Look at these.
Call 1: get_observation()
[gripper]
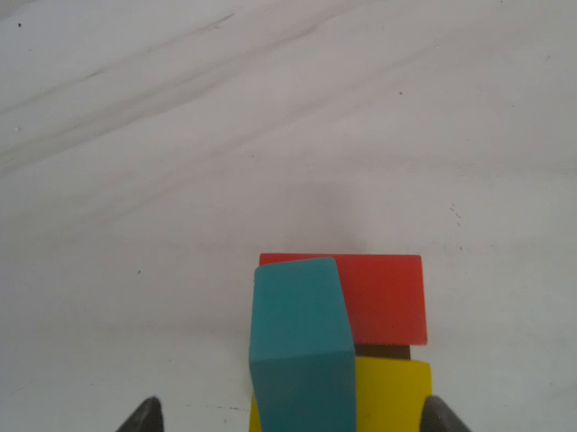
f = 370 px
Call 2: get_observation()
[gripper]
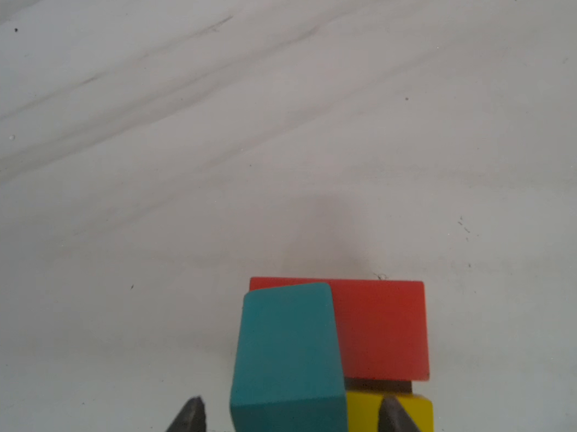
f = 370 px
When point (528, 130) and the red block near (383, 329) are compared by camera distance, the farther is point (528, 130).
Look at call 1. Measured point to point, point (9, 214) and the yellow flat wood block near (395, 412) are 23.4 cm apart.
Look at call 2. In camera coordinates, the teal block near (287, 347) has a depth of 10.7 cm.
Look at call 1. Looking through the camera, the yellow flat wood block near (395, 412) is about 12.2 cm away.
